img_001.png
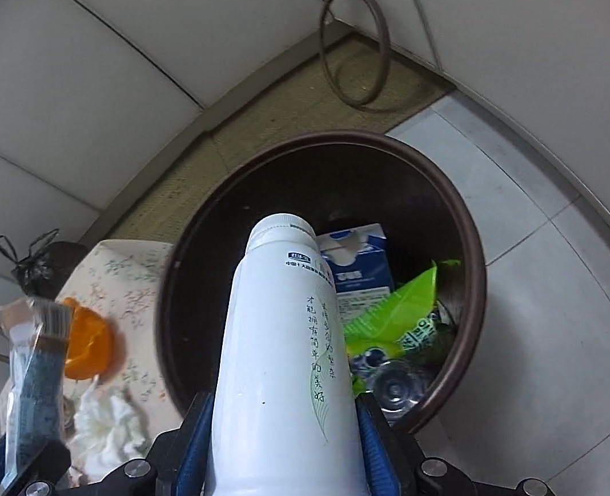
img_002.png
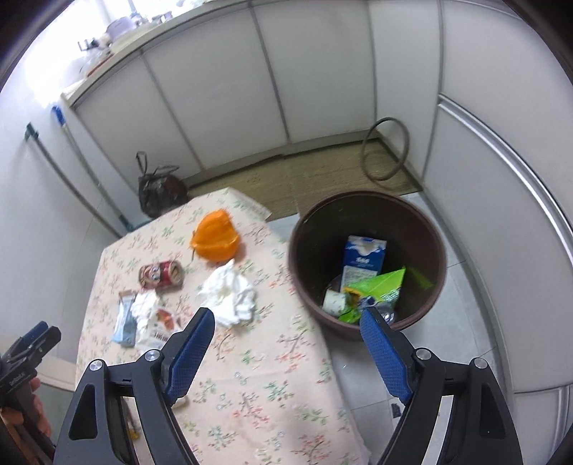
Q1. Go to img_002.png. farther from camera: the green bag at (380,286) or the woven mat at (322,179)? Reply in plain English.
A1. The woven mat is further.

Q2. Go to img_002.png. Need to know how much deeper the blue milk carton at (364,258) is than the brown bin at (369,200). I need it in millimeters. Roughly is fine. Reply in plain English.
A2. by 89mm

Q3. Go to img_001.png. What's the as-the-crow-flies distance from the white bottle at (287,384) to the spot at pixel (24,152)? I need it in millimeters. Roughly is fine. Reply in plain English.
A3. They're about 907mm apart.

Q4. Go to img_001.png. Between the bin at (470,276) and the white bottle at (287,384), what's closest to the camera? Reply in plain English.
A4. That's the white bottle.

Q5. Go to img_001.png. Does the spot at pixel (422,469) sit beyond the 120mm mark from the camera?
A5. no

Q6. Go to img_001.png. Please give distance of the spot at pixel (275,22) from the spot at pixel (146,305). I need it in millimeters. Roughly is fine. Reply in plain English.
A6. Roughly 716mm.

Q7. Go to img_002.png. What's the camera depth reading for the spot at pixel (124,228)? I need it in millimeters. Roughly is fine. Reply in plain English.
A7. Estimated at 693mm.

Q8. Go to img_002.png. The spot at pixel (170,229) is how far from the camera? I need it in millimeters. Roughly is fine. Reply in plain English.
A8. Estimated at 481mm.

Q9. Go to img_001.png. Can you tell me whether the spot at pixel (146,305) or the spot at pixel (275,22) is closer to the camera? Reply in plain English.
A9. Looks like the spot at pixel (146,305).

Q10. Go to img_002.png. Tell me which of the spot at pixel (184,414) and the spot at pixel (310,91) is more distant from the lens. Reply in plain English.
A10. The spot at pixel (310,91).

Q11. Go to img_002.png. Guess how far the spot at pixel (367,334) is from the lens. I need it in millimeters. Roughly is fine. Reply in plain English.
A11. Close to 105mm.

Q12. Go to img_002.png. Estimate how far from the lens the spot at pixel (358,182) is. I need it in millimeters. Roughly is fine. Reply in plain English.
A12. 789mm, roughly.

